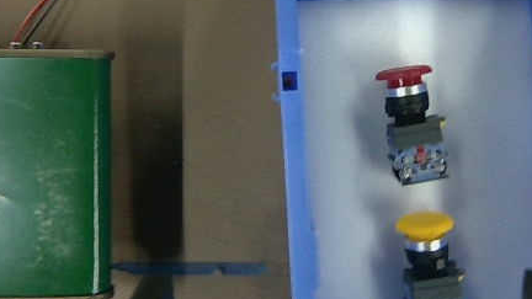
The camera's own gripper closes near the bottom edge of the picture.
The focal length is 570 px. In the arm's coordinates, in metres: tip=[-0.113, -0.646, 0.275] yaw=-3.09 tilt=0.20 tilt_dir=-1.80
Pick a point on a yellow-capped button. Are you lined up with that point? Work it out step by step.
Yellow-capped button: at (425, 227)
Going straight down, the gripper lands at: (312, 211)
Error right in the image ≈ 0.080 m
Error up in the image ≈ -0.023 m
Image right, in the arm's axes = (cos(yaw), sin(yaw)) = (cos(-3.09), sin(-3.09)) = (-0.999, -0.052)
Image up, in the arm's axes = (-sin(yaw), cos(yaw)) = (0.052, -0.999)
Move = error right * image right + error up * image up = 0.080 * (-0.999, -0.052) + (-0.023) * (0.052, -0.999) = (-0.081, 0.019) m
Target = tip + move = (-0.113, -0.646) + (-0.081, 0.019) = (-0.194, -0.627) m
Length of the move = sqrt((-0.081)^2 + 0.019^2) = 0.083 m
Lined up (within 0.02 m)? 0.083 >= 0.02, so no
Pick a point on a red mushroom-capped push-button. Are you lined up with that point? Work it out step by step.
Red mushroom-capped push-button: at (397, 76)
Going straight down, the gripper lands at: (312, 211)
Error right in the image ≈ 0.062 m
Error up in the image ≈ 0.076 m
Image right, in the arm's axes = (cos(yaw), sin(yaw)) = (cos(-3.09), sin(-3.09)) = (-0.999, -0.052)
Image up, in the arm's axes = (-sin(yaw), cos(yaw)) = (0.052, -0.999)
Move = error right * image right + error up * image up = 0.062 * (-0.999, -0.052) + 0.076 * (0.052, -0.999) = (-0.058, -0.079) m
Target = tip + move = (-0.113, -0.646) + (-0.058, -0.079) = (-0.171, -0.725) m
Length of the move = sqrt((-0.058)^2 + (-0.079)^2) = 0.098 m
Lined up (within 0.02 m)? 0.098 >= 0.02, so no
